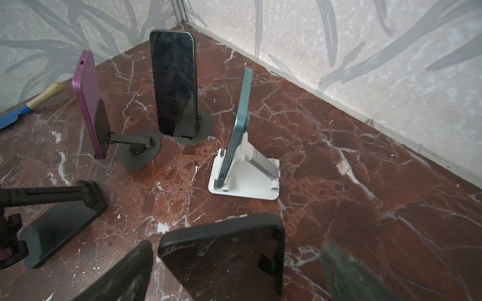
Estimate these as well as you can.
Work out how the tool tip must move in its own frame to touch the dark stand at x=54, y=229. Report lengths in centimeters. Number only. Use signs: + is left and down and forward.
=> 28.2, 12.9, 11.9
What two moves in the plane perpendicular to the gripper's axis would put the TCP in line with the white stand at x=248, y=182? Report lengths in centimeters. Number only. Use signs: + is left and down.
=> -1.8, 7.0
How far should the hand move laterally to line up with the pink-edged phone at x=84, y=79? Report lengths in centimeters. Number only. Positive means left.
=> 18.0
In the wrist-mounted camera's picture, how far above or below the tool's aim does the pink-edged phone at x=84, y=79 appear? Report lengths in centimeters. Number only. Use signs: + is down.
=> -6.9
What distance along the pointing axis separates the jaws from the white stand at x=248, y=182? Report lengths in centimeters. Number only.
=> 15.4
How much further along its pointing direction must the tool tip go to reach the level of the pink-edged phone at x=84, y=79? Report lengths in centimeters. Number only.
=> 15.0
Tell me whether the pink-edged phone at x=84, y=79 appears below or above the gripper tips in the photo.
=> above
